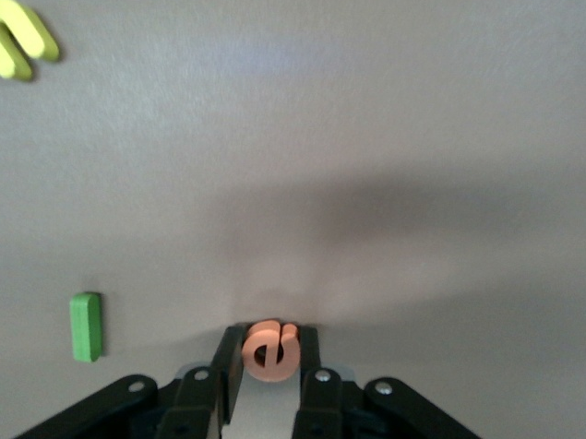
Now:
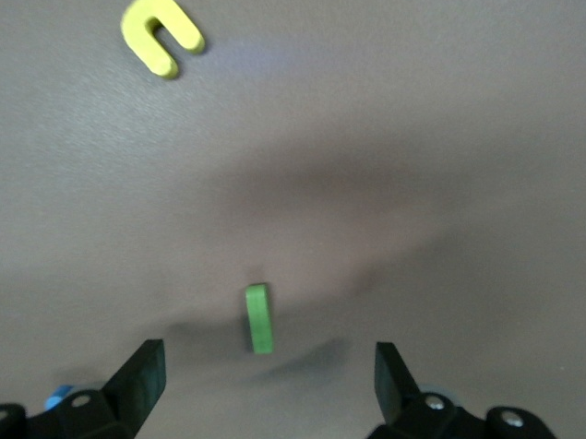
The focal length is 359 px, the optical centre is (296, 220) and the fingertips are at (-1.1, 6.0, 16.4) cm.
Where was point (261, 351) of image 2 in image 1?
[79, 358]
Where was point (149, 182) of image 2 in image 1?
out of view
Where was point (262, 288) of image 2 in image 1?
[87, 298]
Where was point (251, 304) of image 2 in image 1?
[74, 311]
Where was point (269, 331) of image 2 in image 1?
[88, 342]
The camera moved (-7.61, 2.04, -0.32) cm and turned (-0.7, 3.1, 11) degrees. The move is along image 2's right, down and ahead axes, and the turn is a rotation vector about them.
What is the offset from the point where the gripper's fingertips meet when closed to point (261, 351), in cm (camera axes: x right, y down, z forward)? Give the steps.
In image 1: (79, 358)
Lens distortion: small
Corrected for the turn = (79, 358) rotated by (0.7, -3.1, -11) degrees = (84, 399)
Shift in x = 84 − 261 = -177 px
Pixels from centre = 84 − 296 = -212 px
Depth = (focal length × move right − pixels from centre × move ahead) / shift = (359 × (-7.61) − (-212) × (-0.32)) / (-177) = (-2731.99 − 67.84) / (-177) = -2799.83 / (-177) = 15.8 cm
Right of the camera = (x − centre x) × depth / focal length = (261 − 296) × 15.8 / 359 = -1.5 cm
Down from the camera = (y − centre y) × depth / focal length = (351 − 220) × 15.8 / 359 = 5.8 cm
Offset = (right, down, depth) − fingertips = (-1.5, 5.8, 15.8) − (-1.1, 6.0, 16.4) = (-0.4, -0.2, -0.6) cm
Is that point where the fingertips would close? yes
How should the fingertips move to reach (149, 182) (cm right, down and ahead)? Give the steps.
In image 1: out of view, so can't triangulate
Depth by eye ≈ 14.7 cm
Right of the camera = (x − centre x) × depth / focal length = (149 − 296) × 14.7 / 359 = -6.0 cm
Down from the camera = (y − centre y) × depth / focal length = (182 − 220) × 14.7 / 359 = -1.6 cm
Offset = (right, down, depth) − fingertips = (-6.0, -1.6, 14.7) − (-1.1, 6.0, 16.4) = (-4.9, -7.6, -1.7) cm
Is that point where the fingertips would close? no
